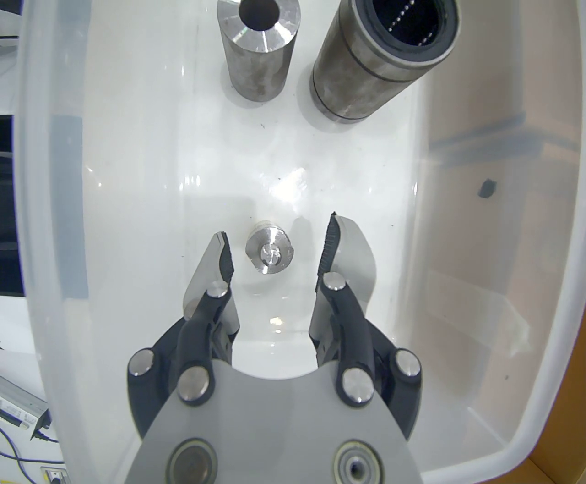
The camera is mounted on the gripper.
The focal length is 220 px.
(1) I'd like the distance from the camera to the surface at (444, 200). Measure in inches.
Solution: About 5.5 in from the camera.
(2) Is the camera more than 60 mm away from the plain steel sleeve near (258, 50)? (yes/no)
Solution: Yes.
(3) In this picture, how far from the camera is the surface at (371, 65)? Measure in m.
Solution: 0.089 m, roughly.
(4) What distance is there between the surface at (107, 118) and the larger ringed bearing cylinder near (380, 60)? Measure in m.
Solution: Roughly 0.162 m in a straight line.
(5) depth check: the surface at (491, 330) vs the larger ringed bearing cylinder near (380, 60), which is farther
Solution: My answer is the surface at (491, 330).
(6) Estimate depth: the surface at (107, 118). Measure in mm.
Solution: Looks like 135 mm.
